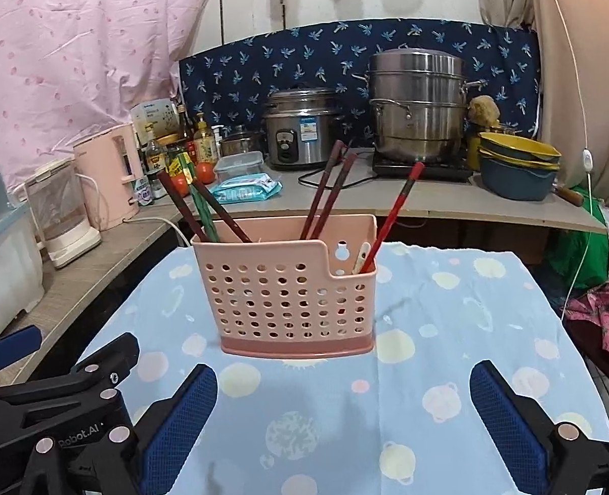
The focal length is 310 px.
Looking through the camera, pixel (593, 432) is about 0.17 m away.
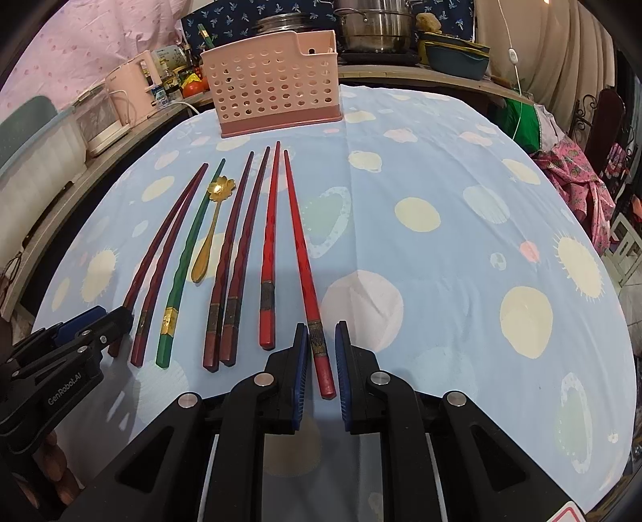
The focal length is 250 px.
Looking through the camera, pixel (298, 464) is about 0.09 m away.
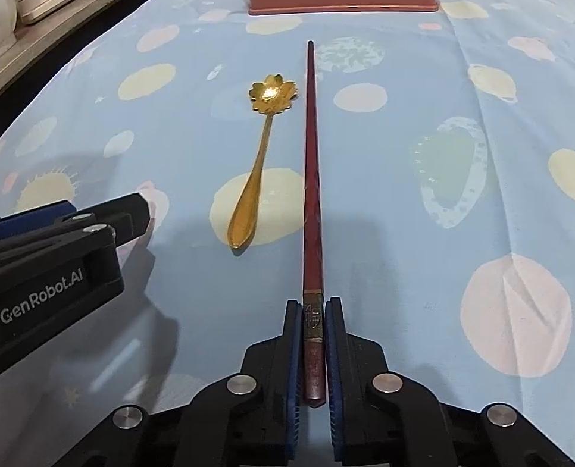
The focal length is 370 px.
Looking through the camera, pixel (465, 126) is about 0.17 m away.
